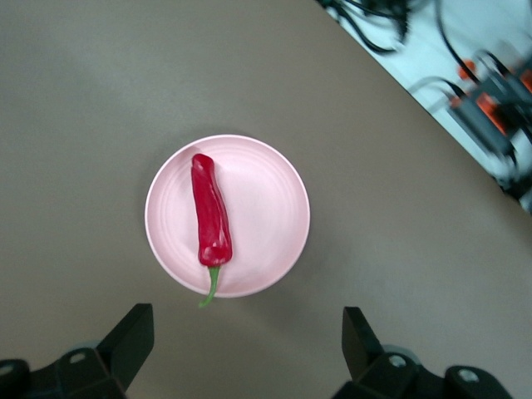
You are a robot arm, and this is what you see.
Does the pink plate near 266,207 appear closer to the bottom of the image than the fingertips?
no
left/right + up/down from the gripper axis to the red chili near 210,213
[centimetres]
left: 5.7, up: 3.2
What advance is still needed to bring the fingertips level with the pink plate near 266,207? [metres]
0.255
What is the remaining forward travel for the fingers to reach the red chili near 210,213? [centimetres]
21.1
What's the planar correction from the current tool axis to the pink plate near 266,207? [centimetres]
right: 0.7, up: 3.4
